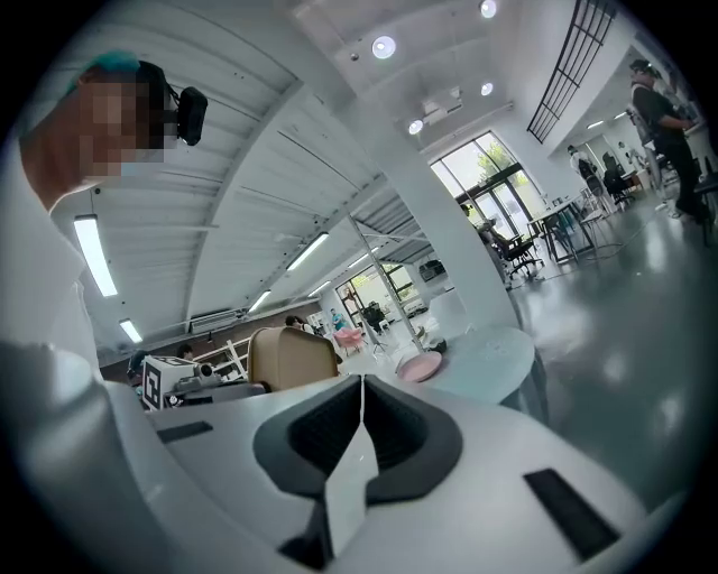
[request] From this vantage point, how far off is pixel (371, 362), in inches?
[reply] About 134.2 in
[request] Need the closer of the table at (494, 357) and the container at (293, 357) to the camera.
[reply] The container
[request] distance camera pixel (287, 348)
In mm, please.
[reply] About 198 mm
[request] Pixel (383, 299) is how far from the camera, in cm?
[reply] About 512.5 cm
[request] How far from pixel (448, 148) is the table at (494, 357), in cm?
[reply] About 757.0 cm
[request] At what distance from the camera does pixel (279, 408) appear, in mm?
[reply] About 61 mm
